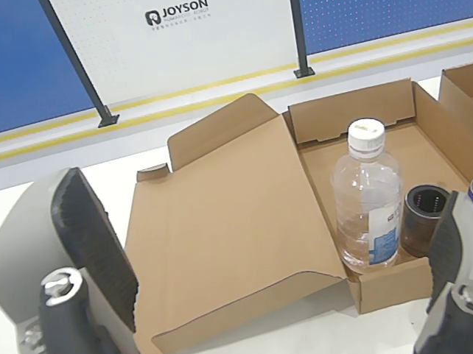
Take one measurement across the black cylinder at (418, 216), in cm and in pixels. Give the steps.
Actual span ~ 8.1 cm
Endpoints: (406, 252), (431, 184)
Span in the image = sqrt((431 - 406)**2 + (252 - 184)**2) = 72 px
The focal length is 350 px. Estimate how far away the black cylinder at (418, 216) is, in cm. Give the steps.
Depth = focal length * actual span / span in the image = 350 * 8.1 / 72 = 39.4 cm
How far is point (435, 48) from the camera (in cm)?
243.1
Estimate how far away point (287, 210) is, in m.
0.410
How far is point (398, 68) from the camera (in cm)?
230.6
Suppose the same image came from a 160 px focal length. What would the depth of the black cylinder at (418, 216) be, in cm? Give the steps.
Depth = focal length * actual span / span in the image = 160 * 8.1 / 72 = 18.0 cm
